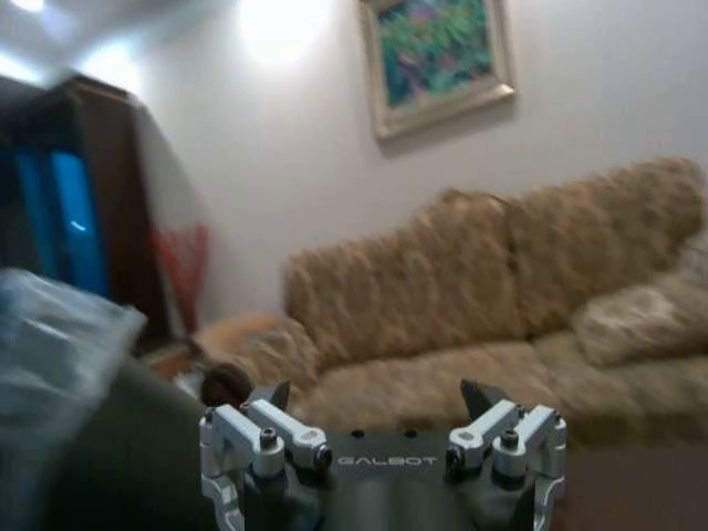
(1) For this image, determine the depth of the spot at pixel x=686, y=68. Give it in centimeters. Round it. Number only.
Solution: 176
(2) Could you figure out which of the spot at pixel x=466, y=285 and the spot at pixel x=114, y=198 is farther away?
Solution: spot at pixel x=114, y=198
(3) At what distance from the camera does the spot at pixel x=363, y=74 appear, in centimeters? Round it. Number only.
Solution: 222
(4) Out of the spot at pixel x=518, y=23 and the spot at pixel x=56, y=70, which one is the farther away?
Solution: spot at pixel x=56, y=70
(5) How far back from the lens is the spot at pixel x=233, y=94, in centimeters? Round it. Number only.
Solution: 251
